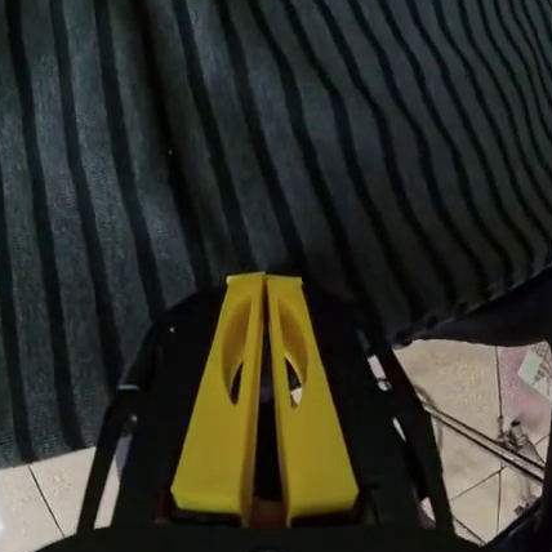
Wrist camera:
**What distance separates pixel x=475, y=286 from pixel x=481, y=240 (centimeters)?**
It's about 3.3 cm.

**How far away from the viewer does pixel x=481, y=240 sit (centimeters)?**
Roughly 22.2 cm from the viewpoint.

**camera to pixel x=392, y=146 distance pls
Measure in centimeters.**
20.8 cm from the camera.

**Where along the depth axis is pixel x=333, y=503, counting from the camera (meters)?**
Depth: 0.060 m.

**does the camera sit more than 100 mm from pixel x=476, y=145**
yes

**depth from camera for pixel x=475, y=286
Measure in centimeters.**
Approximately 21.5 cm.

